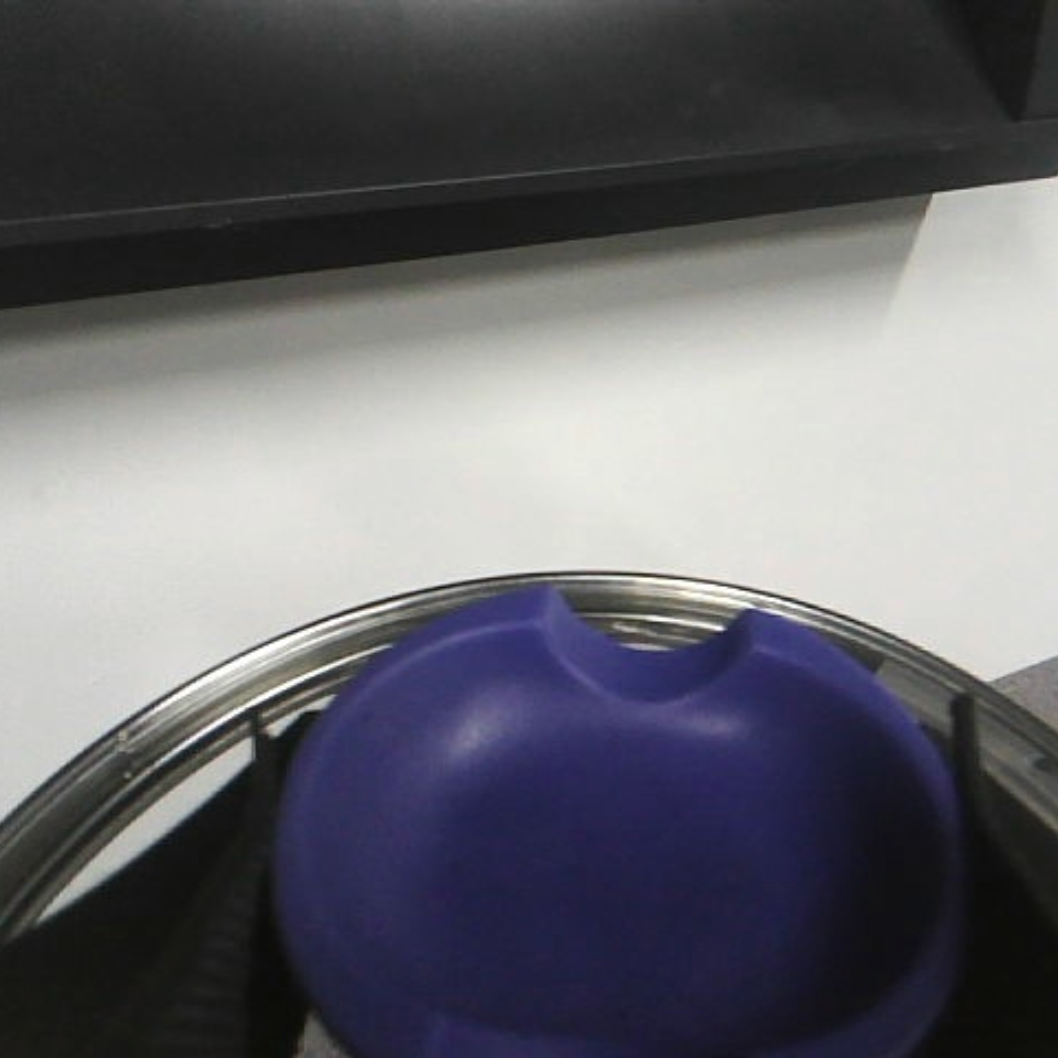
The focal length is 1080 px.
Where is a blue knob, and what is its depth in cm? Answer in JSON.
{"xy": [565, 843], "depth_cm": 9.0}
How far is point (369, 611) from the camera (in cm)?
18.1
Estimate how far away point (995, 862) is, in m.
0.083
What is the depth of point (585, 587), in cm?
19.4
